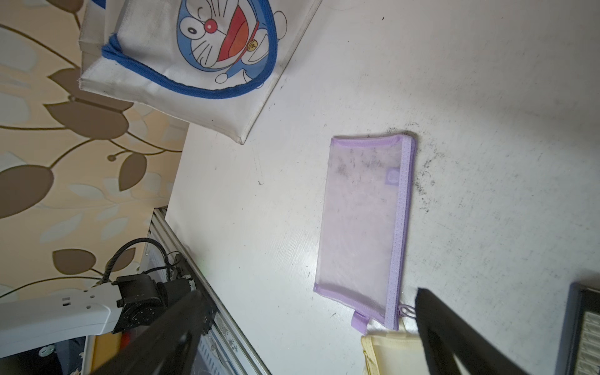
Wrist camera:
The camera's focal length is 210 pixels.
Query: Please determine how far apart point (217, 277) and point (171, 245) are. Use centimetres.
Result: 23.5
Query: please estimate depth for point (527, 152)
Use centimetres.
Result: 19.6
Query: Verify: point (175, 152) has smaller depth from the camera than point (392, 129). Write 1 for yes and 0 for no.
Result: 0
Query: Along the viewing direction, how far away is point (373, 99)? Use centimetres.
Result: 28.7
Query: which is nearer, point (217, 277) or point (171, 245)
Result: point (217, 277)
